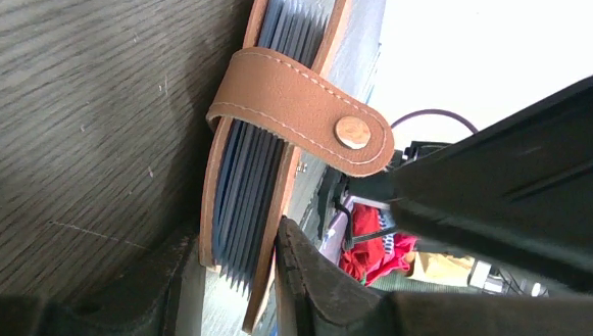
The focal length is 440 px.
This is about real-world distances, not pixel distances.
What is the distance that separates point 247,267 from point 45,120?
75 mm

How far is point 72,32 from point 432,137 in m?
0.763

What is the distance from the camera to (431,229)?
161 mm

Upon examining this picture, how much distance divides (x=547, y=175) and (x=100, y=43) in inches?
5.37

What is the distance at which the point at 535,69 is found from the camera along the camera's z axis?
706 mm

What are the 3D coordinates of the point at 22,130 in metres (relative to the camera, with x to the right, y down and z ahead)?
(-0.046, -0.006, 0.069)

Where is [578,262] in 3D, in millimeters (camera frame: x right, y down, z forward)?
(81, 28, 138)

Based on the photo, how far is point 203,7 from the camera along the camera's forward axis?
12.2 centimetres

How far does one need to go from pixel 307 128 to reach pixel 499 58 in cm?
68.4

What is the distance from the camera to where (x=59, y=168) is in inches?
3.12

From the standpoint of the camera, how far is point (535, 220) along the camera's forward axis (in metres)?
0.144

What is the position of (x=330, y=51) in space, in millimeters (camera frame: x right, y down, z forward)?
(9, -34, 133)

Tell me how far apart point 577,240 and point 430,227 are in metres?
0.042

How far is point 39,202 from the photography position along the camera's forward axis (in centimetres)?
7.6

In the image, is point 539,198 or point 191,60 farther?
point 539,198

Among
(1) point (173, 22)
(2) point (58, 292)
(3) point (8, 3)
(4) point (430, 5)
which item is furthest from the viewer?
(4) point (430, 5)

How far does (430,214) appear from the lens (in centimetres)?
15.6

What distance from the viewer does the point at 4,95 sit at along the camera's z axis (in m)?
0.064

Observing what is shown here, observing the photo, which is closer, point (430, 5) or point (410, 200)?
point (410, 200)

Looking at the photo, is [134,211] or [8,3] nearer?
[8,3]

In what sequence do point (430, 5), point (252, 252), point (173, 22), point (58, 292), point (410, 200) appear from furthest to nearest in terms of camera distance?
point (430, 5) → point (410, 200) → point (252, 252) → point (173, 22) → point (58, 292)

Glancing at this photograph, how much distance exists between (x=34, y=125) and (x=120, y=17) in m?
0.030

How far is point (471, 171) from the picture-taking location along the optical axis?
15.5 centimetres
